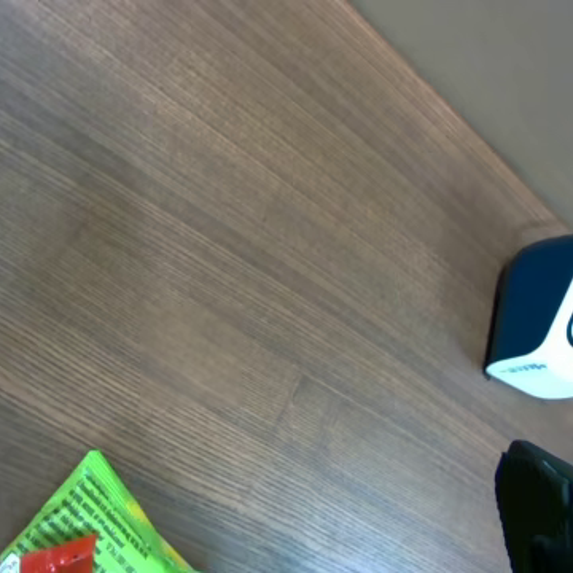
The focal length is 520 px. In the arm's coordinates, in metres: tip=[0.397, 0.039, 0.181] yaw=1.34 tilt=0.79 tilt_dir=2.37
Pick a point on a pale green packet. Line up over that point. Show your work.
Pale green packet: pixel (91, 506)
Going straight down, the gripper lands at: (66, 420)
Error right in the picture ≈ 0.008 m
Error up in the picture ≈ -0.036 m
Picture right, in the arm's axes = (cos(yaw), sin(yaw)) = (cos(1.34), sin(1.34)) = (0.229, 0.973)
Picture up, in the arm's axes = (-sin(yaw), cos(yaw)) = (-0.973, 0.229)
Move = error right × picture right + error up × picture up = 0.008 × (0.229, 0.973) + (-0.036) × (-0.973, 0.229) = (0.037, 0.000) m
Goal = tip + move = (0.397, 0.039) + (0.037, 0.000) = (0.434, 0.039) m
Distance to move = √(0.037² + 0.000²) = 0.037 m
Lined up before moving (within 0.02 m)? 0.037 ≥ 0.02, so no
